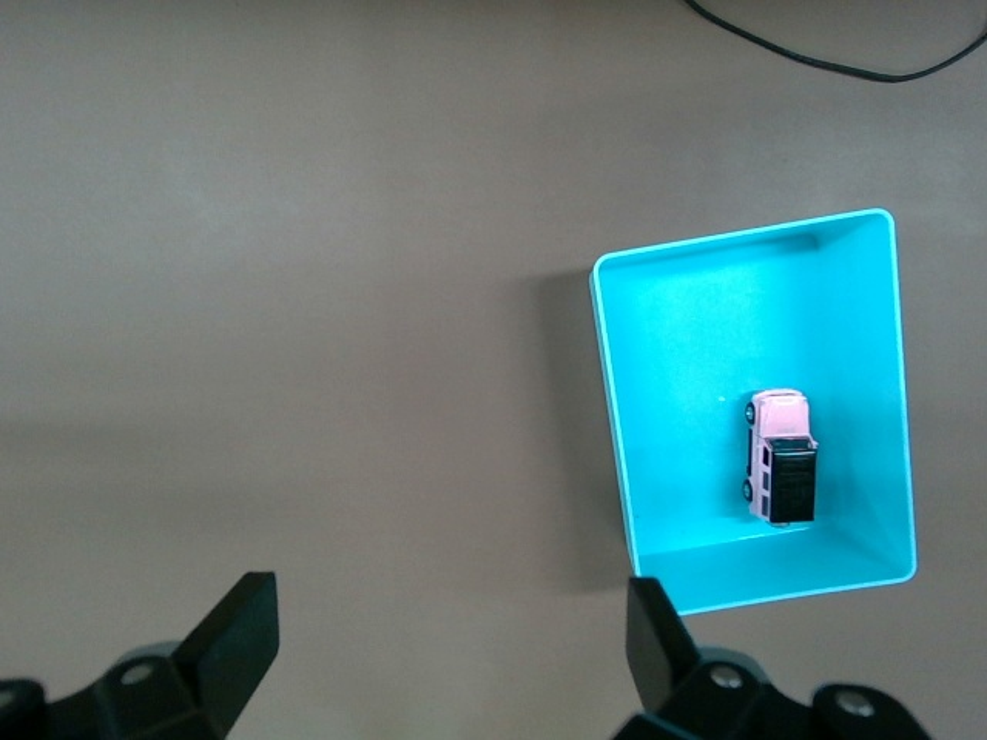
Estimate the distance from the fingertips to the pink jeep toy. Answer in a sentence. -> The gap between the jaw tips and the pink jeep toy is about 0.446 metres.
